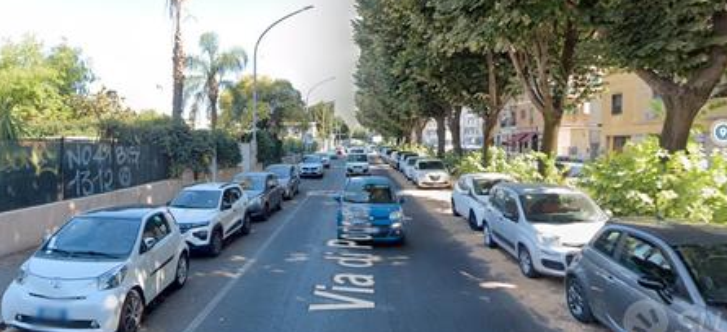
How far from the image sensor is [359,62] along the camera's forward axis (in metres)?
37.9

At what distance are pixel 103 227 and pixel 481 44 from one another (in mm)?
7752

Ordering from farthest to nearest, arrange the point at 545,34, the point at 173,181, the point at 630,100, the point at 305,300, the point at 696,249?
the point at 630,100
the point at 173,181
the point at 545,34
the point at 305,300
the point at 696,249

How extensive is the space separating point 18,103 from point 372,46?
2775cm

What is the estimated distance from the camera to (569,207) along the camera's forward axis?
9528mm

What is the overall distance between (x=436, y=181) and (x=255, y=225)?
1254 centimetres

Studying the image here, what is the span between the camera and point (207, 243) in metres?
9.96

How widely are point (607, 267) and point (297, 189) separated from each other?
17.8 m

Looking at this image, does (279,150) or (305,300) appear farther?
(279,150)

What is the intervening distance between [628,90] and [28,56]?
1797 inches

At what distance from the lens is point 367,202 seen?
11.5m

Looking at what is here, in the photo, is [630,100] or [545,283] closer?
[545,283]

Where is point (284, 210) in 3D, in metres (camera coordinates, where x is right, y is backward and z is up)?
(-2.61, -17.13, -1.47)

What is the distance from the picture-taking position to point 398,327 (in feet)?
20.8

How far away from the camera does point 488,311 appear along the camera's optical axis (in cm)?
704

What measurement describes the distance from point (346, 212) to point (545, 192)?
4089mm

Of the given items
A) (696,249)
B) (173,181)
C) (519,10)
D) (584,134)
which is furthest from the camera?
(584,134)

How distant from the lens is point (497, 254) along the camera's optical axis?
35.3ft

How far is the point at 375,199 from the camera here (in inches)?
460

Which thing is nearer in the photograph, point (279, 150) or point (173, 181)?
point (173, 181)

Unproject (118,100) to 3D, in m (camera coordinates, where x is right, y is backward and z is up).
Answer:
(-22.90, -47.81, 6.18)

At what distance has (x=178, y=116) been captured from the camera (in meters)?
20.2

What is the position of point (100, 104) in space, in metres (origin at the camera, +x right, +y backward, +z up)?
(-22.28, -43.36, 5.19)
